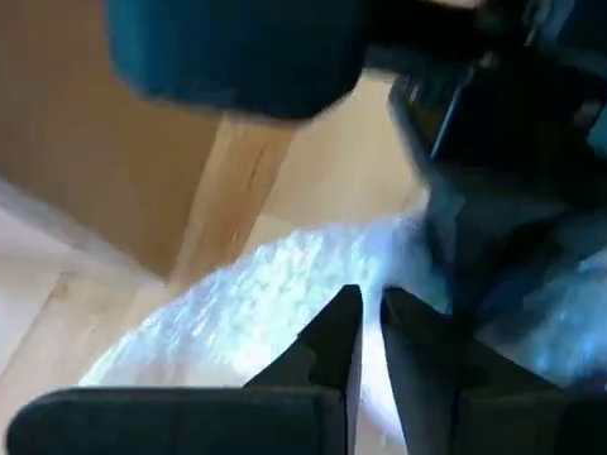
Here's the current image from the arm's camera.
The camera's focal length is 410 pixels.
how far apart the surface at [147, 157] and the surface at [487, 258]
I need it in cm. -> I get 16.1cm.
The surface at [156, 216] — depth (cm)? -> Close to 21.6cm.
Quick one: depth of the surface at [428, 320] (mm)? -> 81mm.
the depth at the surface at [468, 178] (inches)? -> The depth is 4.2in.
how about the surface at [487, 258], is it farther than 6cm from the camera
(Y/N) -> Y.
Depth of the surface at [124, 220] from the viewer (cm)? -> Depth: 19.5cm.
